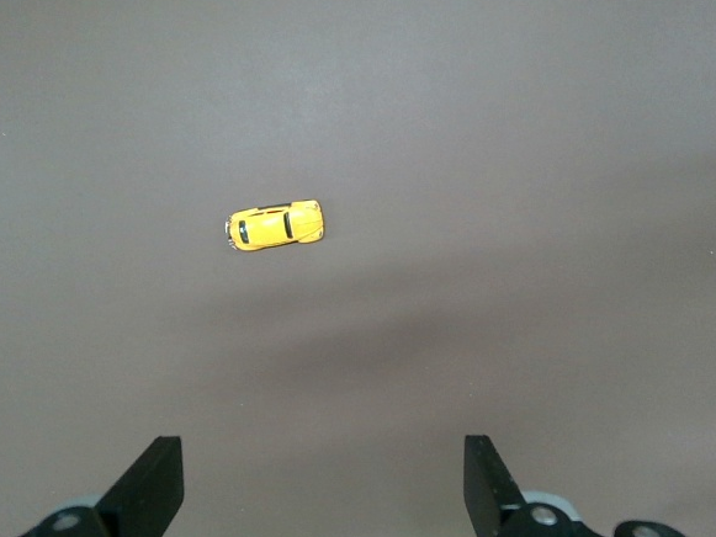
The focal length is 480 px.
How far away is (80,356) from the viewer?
576mm

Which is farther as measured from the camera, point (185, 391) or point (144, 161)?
point (185, 391)

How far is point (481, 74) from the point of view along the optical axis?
1.735 ft

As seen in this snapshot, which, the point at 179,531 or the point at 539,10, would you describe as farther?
the point at 179,531

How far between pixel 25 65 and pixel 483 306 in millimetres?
583

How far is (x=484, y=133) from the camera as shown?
0.542 metres

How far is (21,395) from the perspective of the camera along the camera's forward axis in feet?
1.912

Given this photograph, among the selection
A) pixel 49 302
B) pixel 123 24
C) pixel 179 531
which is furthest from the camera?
pixel 179 531

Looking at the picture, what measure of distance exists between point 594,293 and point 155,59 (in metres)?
0.577

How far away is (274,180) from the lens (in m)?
0.544

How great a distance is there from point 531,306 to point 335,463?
0.319 metres

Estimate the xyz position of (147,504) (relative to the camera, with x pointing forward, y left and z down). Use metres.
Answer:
(0.125, 0.056, 0.062)

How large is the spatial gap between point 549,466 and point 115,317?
1.914 feet

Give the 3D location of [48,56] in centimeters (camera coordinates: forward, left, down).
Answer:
(50.7, 33.4, -23.0)

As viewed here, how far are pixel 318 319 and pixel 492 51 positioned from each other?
36.5 centimetres

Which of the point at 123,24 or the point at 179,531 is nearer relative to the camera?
the point at 123,24

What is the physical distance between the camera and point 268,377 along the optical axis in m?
0.591

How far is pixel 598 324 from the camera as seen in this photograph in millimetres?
594

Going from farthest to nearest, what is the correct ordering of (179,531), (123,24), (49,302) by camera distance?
(179,531)
(49,302)
(123,24)

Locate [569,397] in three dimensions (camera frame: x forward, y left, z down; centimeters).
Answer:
(61.2, -27.2, 16.5)

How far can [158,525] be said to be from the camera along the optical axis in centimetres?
13.0

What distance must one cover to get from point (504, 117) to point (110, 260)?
1.590 ft

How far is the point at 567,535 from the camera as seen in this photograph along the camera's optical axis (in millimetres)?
98
